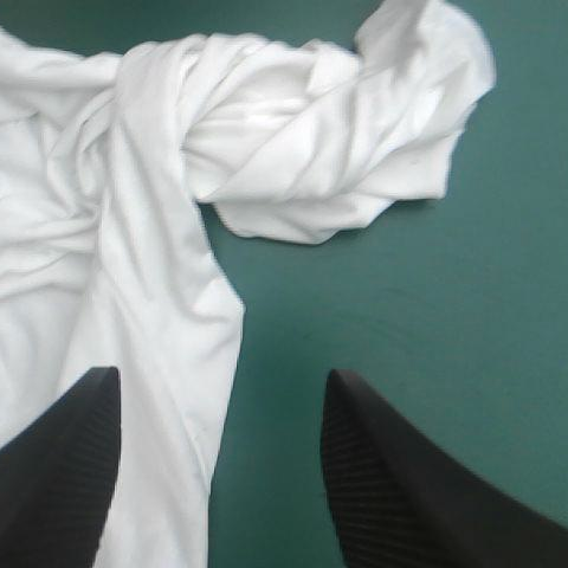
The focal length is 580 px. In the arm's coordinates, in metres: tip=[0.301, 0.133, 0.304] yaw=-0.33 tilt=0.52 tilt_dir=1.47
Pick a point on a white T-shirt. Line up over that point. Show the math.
White T-shirt: at (24, 247)
Where the gripper would land: (261, 370)
Offset right in the image ≈ -0.113 m
Offset up in the image ≈ 0.058 m
Image right, in the arm's axes = (cos(yaw), sin(yaw)) = (cos(-0.33), sin(-0.33)) = (0.946, -0.324)
Image up, in the arm's axes = (-sin(yaw), cos(yaw)) = (0.324, 0.946)
Move = offset right * image right + offset up * image up = -0.113 * (0.946, -0.324) + 0.058 * (0.324, 0.946) = (-0.088, 0.091) m
Target = tip + move = (0.301, 0.133) + (-0.088, 0.091) = (0.213, 0.224) m
Distance to move = sqrt((-0.088)^2 + 0.091^2) = 0.127 m
Lined up to begin with (within 0.02 m)? 0.127 >= 0.02, so no
